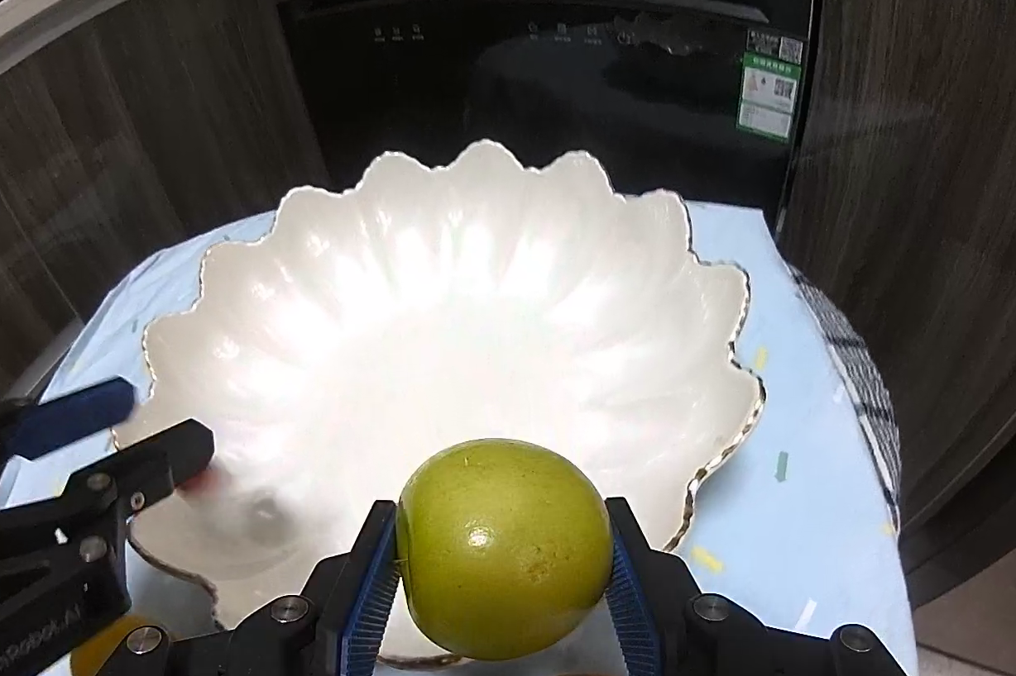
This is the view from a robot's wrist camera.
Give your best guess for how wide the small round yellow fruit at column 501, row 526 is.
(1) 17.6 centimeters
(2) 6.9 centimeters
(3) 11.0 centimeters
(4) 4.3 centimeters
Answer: 4
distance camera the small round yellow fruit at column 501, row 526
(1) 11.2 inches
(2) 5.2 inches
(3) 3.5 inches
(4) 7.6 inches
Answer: 3
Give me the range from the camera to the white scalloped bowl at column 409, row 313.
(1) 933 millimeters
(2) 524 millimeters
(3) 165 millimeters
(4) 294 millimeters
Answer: 4
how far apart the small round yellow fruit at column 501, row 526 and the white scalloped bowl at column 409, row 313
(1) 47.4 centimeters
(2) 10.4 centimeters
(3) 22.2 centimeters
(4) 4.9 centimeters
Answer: 3
